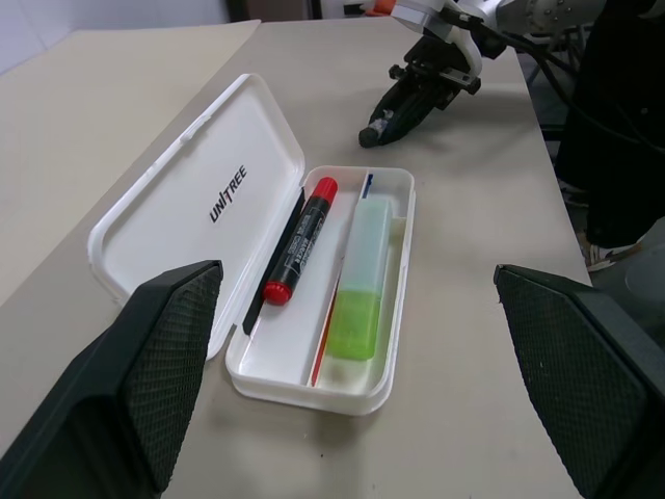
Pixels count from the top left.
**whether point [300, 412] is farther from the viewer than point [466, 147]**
Nope.

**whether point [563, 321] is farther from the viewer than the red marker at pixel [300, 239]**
Nope.

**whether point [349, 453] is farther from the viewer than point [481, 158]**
Nope.

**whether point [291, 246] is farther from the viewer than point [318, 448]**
Yep.

